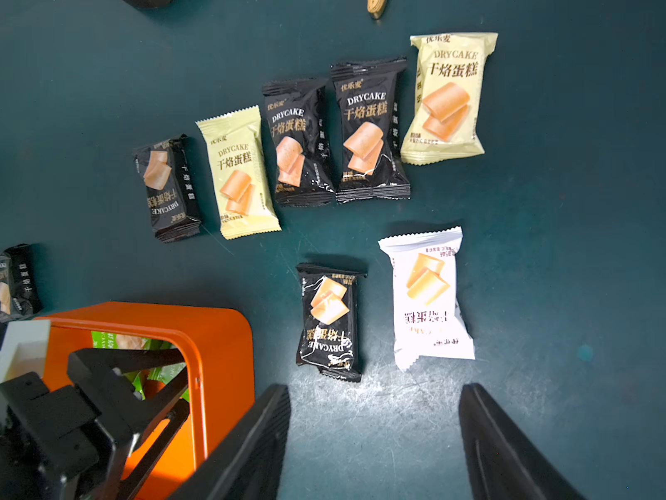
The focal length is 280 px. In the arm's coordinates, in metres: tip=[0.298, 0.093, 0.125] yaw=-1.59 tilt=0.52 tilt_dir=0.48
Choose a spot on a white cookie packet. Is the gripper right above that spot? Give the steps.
White cookie packet: at (430, 325)
Where the gripper would land: (401, 323)
Offset right in the image ≈ 0.020 m
Offset up in the image ≈ 0.000 m
Image right, in the arm's axes = (cos(yaw), sin(yaw)) = (cos(-1.59), sin(-1.59)) = (-0.019, -1.000)
Image up, in the arm's axes = (-sin(yaw), cos(yaw)) = (1.000, -0.019)
Move = offset right × image right + offset up × image up = 0.020 × (-0.019, -1.000) + 0.000 × (1.000, -0.019) = (0.000, -0.020) m
Goal = tip + move = (0.298, 0.093) + (0.000, -0.020) = (0.298, 0.073) m
Distance to move = √(0.000² + (-0.020)²) = 0.02000 m
Lined up (within 0.02 m)? 0.02000 ≥ 0.02, so no
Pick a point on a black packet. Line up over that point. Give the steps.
Black packet: at (366, 82)
Where the gripper would land: (401, 323)
Offset right in the image ≈ -0.025 m
Offset up in the image ≈ 0.156 m
Image right, in the arm's axes = (cos(yaw), sin(yaw)) = (cos(-1.59), sin(-1.59)) = (-0.019, -1.000)
Image up, in the arm's axes = (-sin(yaw), cos(yaw)) = (1.000, -0.019)
Move = offset right × image right + offset up × image up = -0.025 × (-0.019, -1.000) + 0.156 × (1.000, -0.019) = (0.156, 0.022) m
Goal = tip + move = (0.298, 0.093) + (0.156, 0.022) = (0.454, 0.115) m
Distance to move = √(0.156² + 0.022²) = 0.158 m
Lined up already (within 0.02 m)? 0.158 ≥ 0.02, so no
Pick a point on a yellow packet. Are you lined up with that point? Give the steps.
Yellow packet: at (230, 132)
Where the gripper would land: (401, 323)
Offset right in the image ≈ -0.139 m
Offset up in the image ≈ 0.134 m
Image right, in the arm's axes = (cos(yaw), sin(yaw)) = (cos(-1.59), sin(-1.59)) = (-0.019, -1.000)
Image up, in the arm's axes = (-sin(yaw), cos(yaw)) = (1.000, -0.019)
Move = offset right × image right + offset up × image up = -0.139 × (-0.019, -1.000) + 0.134 × (1.000, -0.019) = (0.137, 0.136) m
Goal = tip + move = (0.298, 0.093) + (0.137, 0.136) = (0.435, 0.229) m
Distance to move = √(0.137² + 0.136²) = 0.193 m
Lined up (within 0.02 m)? 0.193 ≥ 0.02, so no
